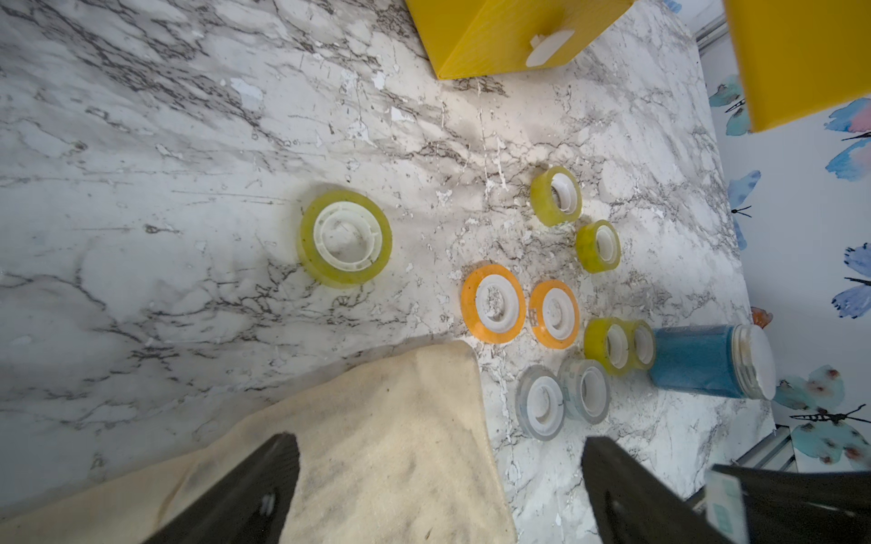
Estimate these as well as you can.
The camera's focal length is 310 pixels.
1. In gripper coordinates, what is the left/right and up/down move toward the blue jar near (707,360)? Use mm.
246 mm right, 101 mm down
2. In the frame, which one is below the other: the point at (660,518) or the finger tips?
the point at (660,518)
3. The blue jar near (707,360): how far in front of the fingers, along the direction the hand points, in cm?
15.5 cm
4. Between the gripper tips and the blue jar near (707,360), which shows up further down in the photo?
the gripper tips
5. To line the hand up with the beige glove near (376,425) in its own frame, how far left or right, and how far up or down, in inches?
1.3 in left, 2.0 in down
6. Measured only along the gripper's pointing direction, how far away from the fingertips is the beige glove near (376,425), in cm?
5.0 cm
